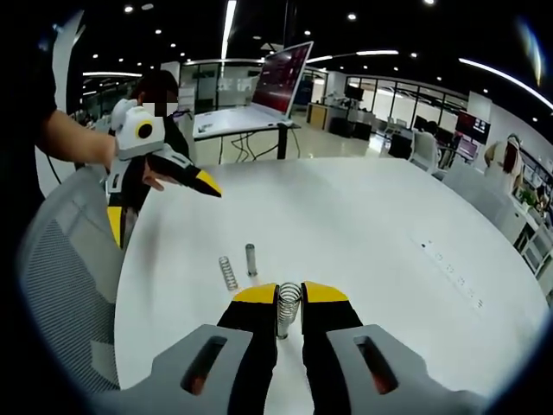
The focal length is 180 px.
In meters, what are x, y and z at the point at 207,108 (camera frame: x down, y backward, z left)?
(-2.896, -4.735, 2.348)

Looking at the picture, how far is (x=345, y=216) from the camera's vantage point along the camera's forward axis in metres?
0.389

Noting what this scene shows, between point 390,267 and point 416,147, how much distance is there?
2.522 meters

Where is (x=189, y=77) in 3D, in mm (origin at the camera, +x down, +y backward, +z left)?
(-3866, -4092, 2916)

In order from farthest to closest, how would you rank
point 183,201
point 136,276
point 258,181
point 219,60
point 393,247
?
point 219,60, point 258,181, point 183,201, point 393,247, point 136,276

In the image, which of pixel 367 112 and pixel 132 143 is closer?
pixel 132 143

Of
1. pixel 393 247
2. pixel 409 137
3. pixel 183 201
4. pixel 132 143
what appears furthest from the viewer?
pixel 409 137

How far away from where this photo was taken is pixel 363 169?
2.133 ft

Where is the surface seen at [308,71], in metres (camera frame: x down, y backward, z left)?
(-4.333, -4.869, -0.781)

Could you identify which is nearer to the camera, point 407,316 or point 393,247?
point 407,316

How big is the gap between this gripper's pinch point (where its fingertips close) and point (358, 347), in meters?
0.080

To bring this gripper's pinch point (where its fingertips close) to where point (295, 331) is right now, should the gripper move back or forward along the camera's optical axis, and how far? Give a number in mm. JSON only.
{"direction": "forward", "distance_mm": 56}

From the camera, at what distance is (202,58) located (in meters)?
3.842

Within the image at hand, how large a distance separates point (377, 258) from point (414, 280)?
87 mm

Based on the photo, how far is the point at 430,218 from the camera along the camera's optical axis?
1.357 ft

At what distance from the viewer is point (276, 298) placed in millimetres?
85

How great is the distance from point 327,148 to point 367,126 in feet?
6.600

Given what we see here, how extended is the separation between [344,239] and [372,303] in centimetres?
13.6

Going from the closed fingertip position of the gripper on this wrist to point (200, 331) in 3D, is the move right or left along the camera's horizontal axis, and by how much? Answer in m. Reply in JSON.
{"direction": "left", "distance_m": 0.037}

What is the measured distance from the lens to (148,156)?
21.5 cm

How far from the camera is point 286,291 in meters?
0.114

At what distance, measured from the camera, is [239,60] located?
4.209m

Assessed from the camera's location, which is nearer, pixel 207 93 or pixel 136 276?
pixel 136 276

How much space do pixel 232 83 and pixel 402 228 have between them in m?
5.879

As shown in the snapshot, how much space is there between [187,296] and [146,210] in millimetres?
256

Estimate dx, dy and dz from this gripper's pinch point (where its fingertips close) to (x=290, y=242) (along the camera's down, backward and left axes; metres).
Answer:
(0.007, -0.188, -0.007)

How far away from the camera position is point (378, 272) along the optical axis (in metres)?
0.263
